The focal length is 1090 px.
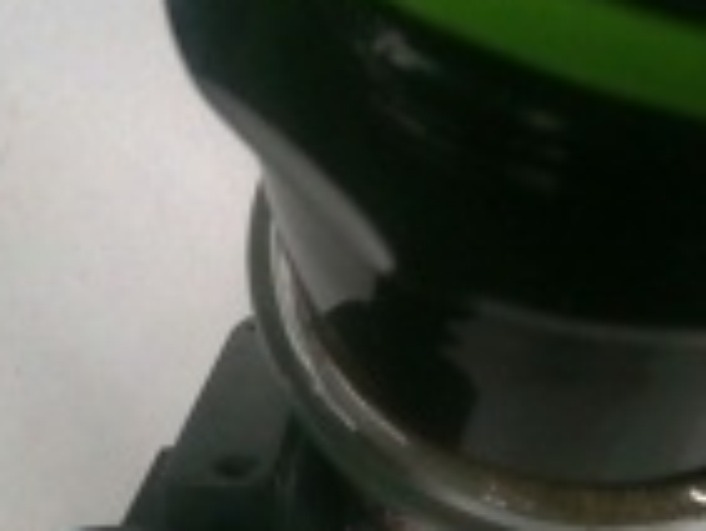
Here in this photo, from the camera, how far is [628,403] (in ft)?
0.193

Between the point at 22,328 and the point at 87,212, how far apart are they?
20 millimetres

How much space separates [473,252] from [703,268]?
10mm

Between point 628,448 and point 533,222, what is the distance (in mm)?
20

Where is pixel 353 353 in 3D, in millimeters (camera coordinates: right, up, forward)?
(0, -5, 66)

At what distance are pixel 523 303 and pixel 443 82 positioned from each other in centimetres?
1.1

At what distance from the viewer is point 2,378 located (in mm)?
152

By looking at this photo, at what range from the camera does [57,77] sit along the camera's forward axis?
0.180 meters

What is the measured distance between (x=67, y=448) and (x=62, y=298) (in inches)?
0.92

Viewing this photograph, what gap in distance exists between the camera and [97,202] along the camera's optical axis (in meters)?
0.166

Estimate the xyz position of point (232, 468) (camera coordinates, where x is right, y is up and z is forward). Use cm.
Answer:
(-0.8, -1.4, 7.5)

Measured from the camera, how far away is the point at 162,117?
0.572 ft

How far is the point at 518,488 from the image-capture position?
66mm

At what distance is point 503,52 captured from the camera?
0.145ft

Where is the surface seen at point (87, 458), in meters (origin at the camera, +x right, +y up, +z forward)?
(-0.035, -0.026, 0.145)

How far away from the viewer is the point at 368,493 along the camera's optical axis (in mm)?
76

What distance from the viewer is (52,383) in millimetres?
151
